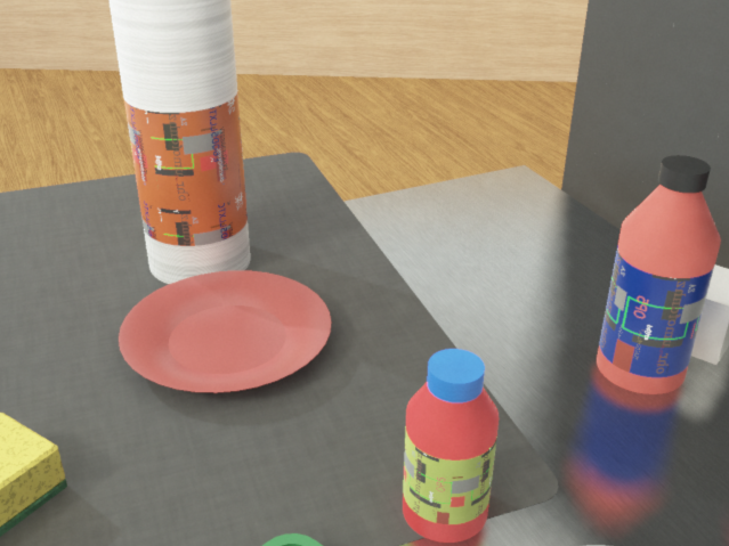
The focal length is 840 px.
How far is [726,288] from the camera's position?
617mm

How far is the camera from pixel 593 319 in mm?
673

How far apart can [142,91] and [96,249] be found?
7.67 inches

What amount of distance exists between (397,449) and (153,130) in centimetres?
30.2

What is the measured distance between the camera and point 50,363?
621mm

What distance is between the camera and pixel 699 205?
53.7 cm

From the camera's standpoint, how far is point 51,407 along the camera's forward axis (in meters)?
0.579

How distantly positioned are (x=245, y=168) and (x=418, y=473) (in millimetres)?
528

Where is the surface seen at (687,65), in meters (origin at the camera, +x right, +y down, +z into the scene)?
(0.296, -0.190, 0.766)

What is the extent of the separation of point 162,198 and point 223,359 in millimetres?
144

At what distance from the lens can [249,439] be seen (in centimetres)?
55.3

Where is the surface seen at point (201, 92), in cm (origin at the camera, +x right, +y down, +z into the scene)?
(-12.2, -13.4, 62.7)

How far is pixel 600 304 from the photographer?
691 millimetres

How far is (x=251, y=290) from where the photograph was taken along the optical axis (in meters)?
0.687

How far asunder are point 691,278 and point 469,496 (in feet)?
0.695

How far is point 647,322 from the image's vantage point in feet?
1.855

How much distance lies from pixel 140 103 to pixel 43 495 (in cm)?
29.1

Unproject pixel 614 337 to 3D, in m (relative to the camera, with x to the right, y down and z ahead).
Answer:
(0.176, 0.046, 0.591)
